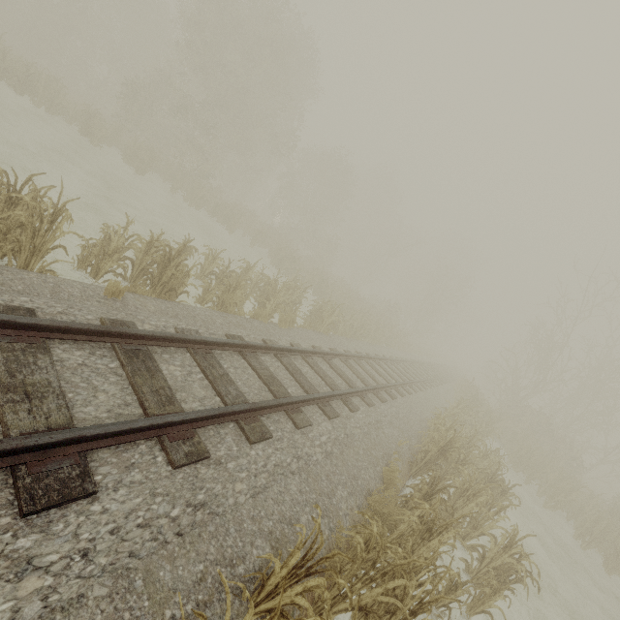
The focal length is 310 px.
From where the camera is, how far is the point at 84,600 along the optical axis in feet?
7.08

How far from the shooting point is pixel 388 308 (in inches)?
1180

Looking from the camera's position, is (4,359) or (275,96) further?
(275,96)

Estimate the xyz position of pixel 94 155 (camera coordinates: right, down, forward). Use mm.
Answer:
(-11462, -8216, 16484)

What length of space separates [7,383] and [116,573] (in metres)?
1.91

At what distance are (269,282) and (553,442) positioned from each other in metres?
24.8

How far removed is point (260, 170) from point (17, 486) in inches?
1285

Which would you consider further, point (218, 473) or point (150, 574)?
point (218, 473)

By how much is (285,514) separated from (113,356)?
9.74 ft

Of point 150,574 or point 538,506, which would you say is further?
point 538,506

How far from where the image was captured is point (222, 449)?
3881 mm

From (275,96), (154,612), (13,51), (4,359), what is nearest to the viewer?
(154,612)

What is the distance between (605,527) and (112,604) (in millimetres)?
18028

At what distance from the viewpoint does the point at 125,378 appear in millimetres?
3834

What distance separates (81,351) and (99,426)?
135 cm

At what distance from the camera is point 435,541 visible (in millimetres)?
4371

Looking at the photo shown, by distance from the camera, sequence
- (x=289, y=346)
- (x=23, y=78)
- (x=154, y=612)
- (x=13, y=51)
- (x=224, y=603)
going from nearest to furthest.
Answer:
(x=154, y=612) → (x=224, y=603) → (x=289, y=346) → (x=23, y=78) → (x=13, y=51)

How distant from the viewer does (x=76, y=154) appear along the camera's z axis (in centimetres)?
1455

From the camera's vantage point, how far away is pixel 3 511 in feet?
7.06

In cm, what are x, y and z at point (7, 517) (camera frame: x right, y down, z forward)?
(-208, 143, 213)

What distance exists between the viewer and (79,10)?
83.9ft

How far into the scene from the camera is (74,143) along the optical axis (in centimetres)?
1588

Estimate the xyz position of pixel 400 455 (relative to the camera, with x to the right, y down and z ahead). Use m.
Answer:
(2.25, 3.62, 7.70)
